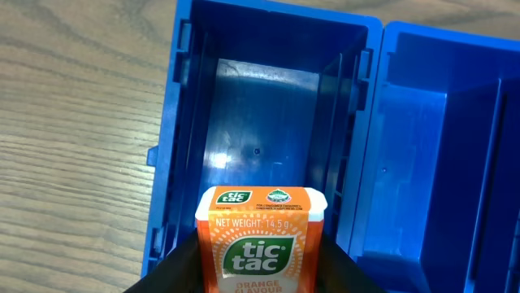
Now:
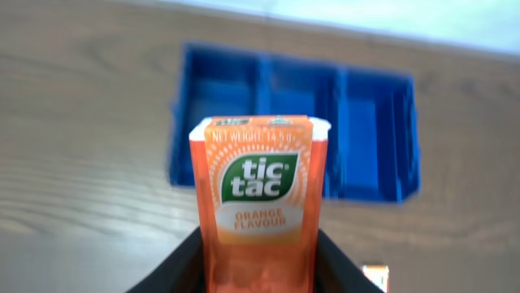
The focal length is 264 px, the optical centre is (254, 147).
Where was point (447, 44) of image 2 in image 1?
out of view
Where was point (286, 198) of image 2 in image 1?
moved
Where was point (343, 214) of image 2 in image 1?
out of view
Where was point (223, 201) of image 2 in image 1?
moved
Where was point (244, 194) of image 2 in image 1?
moved
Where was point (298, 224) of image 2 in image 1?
moved
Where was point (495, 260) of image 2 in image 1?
out of view
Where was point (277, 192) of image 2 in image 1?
moved
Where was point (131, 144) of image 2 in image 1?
[115, 188]
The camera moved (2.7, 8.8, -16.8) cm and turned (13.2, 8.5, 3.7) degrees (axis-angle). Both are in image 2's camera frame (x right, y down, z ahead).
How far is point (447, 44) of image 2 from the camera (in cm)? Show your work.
In image 1: out of view, so can't triangulate
Estimated depth ~ 45.7 cm
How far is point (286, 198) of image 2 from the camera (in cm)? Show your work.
In image 1: it moved, so can't triangulate
Estimated depth ~ 7.3 cm
